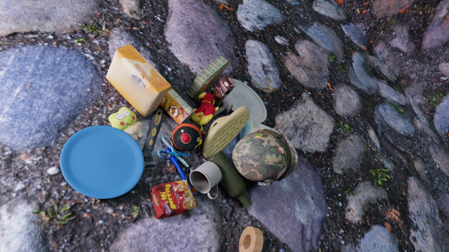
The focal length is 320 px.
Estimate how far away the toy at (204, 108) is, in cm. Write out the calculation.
Edge pixels: (211, 93), (200, 124)
Actual size across the view ≈ 12.0 cm
Size in pixels = √((211 − 200)² + (124 − 93)²) = 33 px
Depth = focal length × actual size / size in pixels = 320 × 12.0 / 33 = 116.4 cm
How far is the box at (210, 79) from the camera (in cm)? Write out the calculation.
Edge pixels: (188, 95), (225, 59)
Actual size across the view ≈ 20.6 cm
Size in pixels = √((225 − 188)² + (95 − 59)²) = 52 px
Depth = focal length × actual size / size in pixels = 320 × 20.6 / 52 = 126.8 cm
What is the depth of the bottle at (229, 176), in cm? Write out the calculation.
Edge pixels: (213, 155), (248, 207)
Actual size across the view ≈ 21.0 cm
Size in pixels = √((248 − 213)² + (207 − 155)²) = 63 px
Depth = focal length × actual size / size in pixels = 320 × 21.0 / 63 = 106.7 cm
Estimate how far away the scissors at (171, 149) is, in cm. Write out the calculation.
Edge pixels: (157, 154), (188, 165)
Actual size across the view ≈ 10.7 cm
Size in pixels = √((188 − 157)² + (165 − 154)²) = 33 px
Depth = focal length × actual size / size in pixels = 320 × 10.7 / 33 = 103.8 cm
